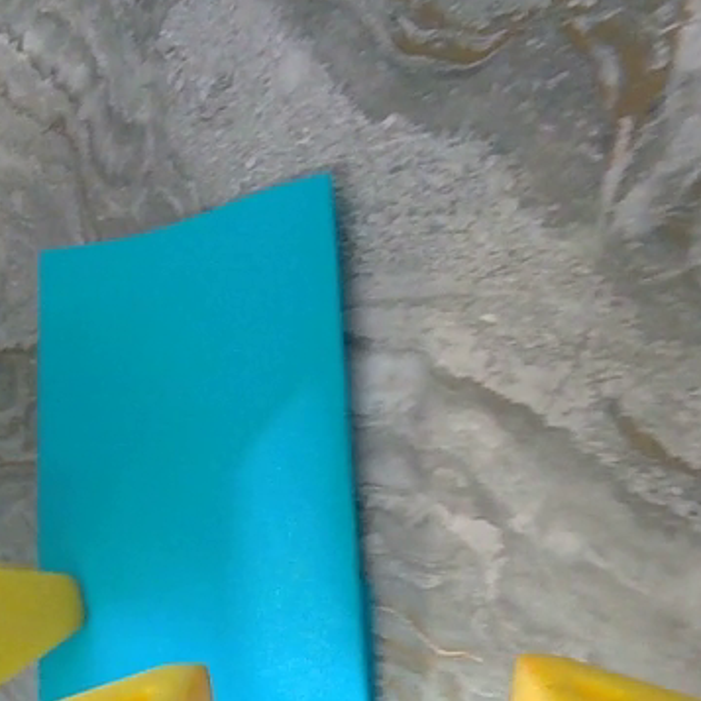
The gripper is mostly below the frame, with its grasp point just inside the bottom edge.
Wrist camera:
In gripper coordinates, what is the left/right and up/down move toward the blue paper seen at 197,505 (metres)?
Left 0.042 metres and down 0.038 metres

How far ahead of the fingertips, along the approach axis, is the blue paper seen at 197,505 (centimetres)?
10.3 centimetres

